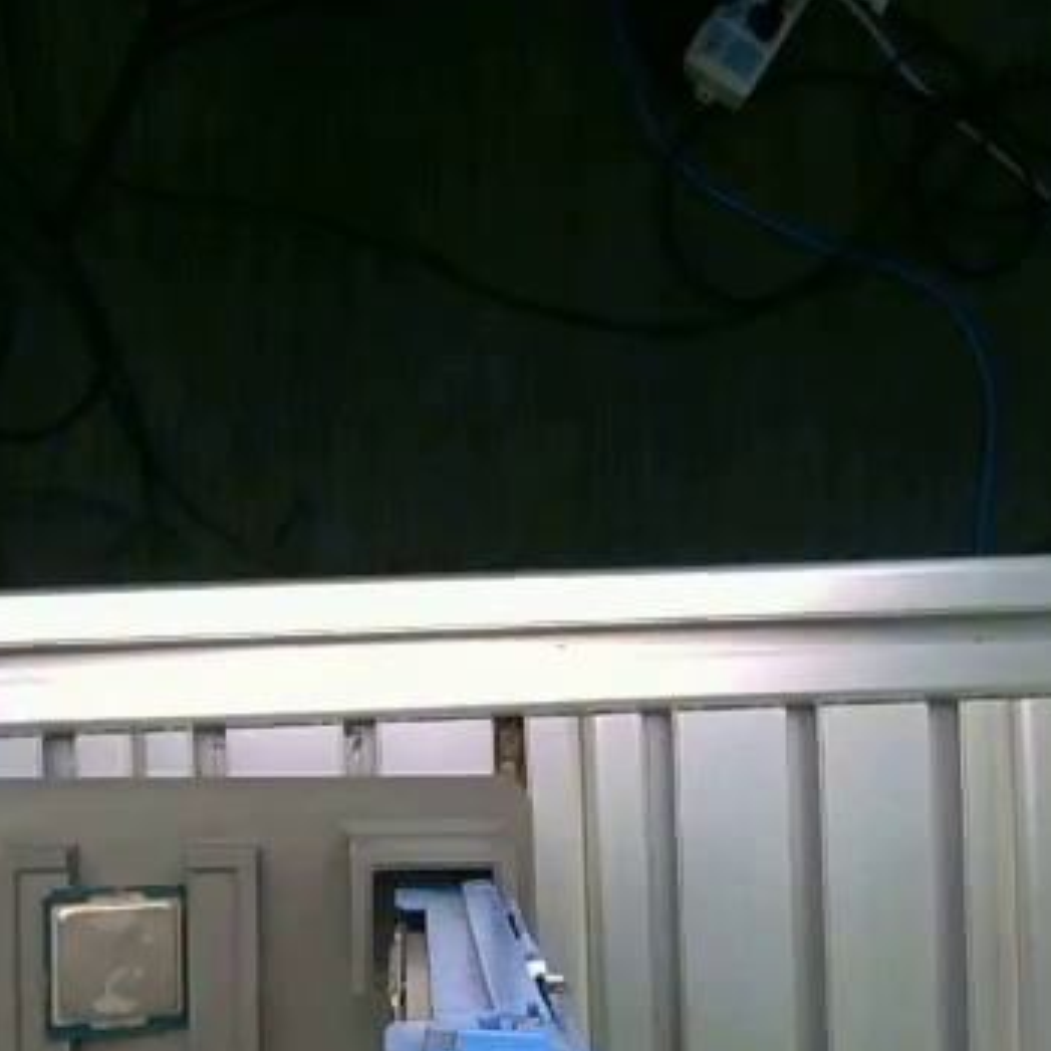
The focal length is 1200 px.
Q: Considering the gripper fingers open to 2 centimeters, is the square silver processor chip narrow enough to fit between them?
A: No.
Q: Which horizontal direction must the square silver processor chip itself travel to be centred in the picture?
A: right
